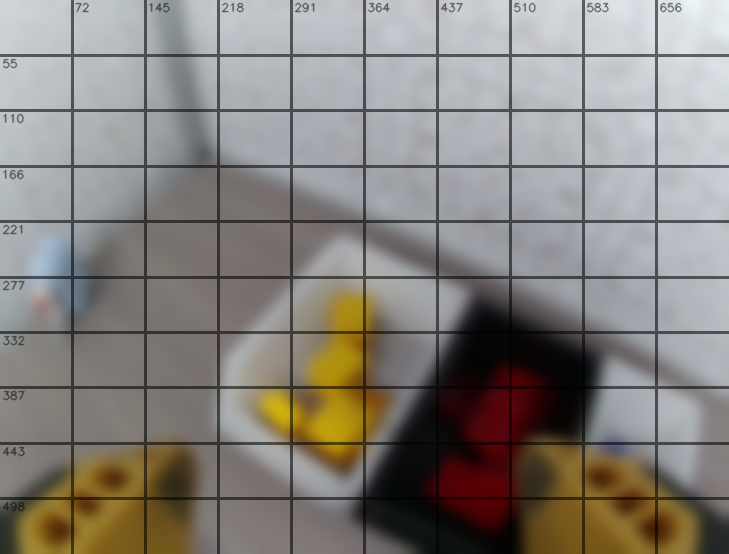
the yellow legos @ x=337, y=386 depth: 11.1 inches
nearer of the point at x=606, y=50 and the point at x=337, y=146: the point at x=606, y=50
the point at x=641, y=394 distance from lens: 9.0 inches
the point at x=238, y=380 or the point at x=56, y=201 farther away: the point at x=56, y=201
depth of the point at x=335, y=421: 9.8 inches
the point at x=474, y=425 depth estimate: 9.9 inches
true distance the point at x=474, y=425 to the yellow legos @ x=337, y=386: 4.2 inches
